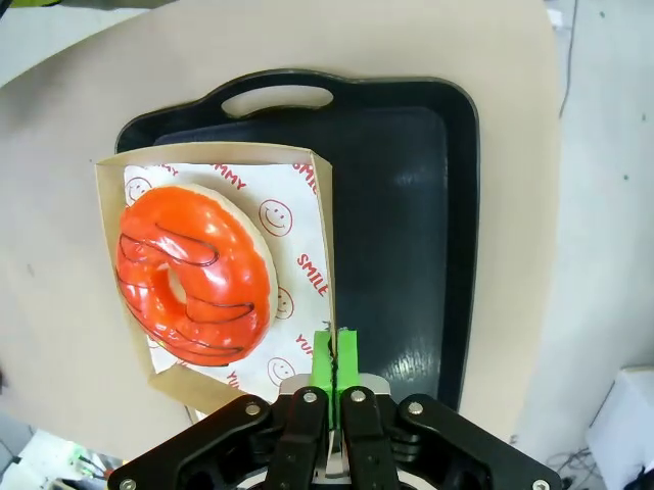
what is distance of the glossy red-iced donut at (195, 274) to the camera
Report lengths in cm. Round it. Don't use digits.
fifteen centimetres

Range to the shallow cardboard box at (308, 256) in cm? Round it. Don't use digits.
sixteen centimetres

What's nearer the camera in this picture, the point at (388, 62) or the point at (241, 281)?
the point at (241, 281)

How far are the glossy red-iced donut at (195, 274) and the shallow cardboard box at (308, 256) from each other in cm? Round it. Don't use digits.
five centimetres

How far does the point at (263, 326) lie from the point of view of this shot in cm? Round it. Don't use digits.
fifteen centimetres

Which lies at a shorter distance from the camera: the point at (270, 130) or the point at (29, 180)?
the point at (270, 130)

